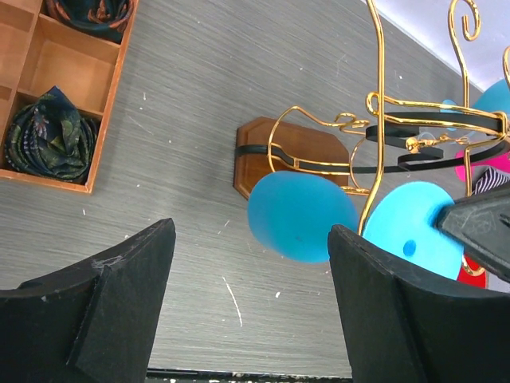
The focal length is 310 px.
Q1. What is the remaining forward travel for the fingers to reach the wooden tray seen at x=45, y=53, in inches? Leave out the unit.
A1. 10.6

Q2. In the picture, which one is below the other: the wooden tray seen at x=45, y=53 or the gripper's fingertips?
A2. the gripper's fingertips

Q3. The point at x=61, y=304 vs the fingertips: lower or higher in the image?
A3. lower

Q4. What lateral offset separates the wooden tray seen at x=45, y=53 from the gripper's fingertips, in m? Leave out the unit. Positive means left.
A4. 0.244

